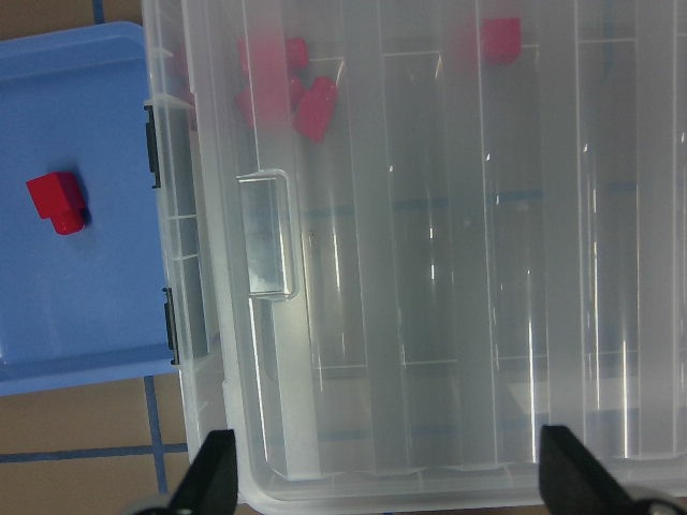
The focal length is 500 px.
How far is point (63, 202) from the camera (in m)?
0.467
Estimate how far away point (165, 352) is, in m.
0.501
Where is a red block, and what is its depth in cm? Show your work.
Pixel: (55, 200)
Edges: (48, 173), (72, 232)
Size in pixels = sqrt((72 - 48)^2 + (232 - 173)^2) = 64 px
Real size ≈ 5.9 cm
Distance from the camera = focal length * real size / size in pixels = 500 * 5.9 / 64 = 46.1 cm
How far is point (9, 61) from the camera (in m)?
0.460
